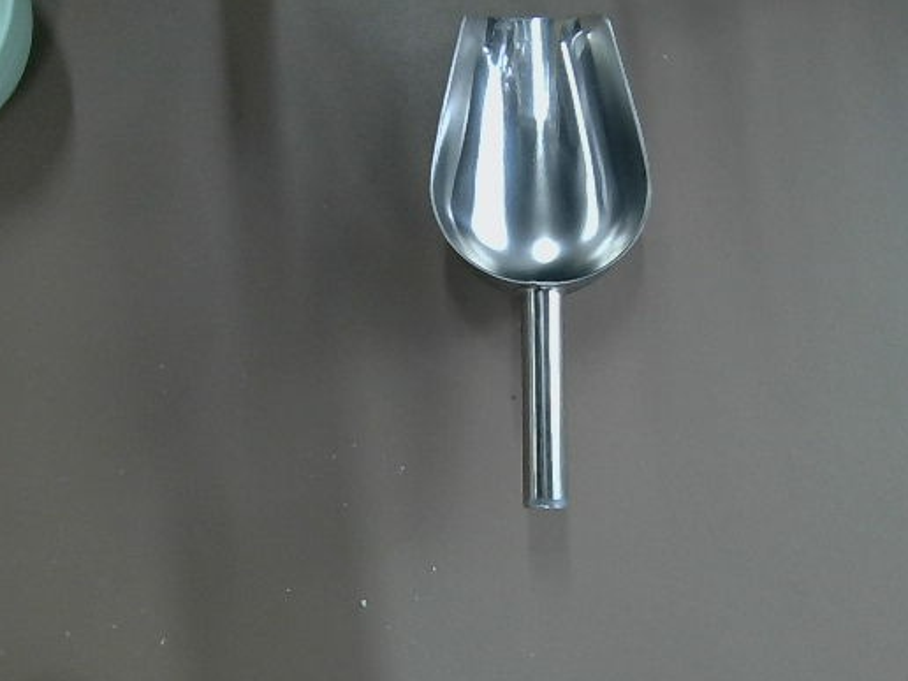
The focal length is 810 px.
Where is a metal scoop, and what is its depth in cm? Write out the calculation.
Location: (542, 168)
Opposite edges: (540, 18), (540, 507)
Size in the image = 507 − 18 = 489 px
Physical size ≈ 22.9 cm
Depth = focal length × physical size ÷ size in the image = 810 × 22.9 ÷ 489 = 37.9 cm
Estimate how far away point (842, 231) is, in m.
0.393
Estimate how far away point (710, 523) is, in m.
0.386
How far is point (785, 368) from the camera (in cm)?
39.0
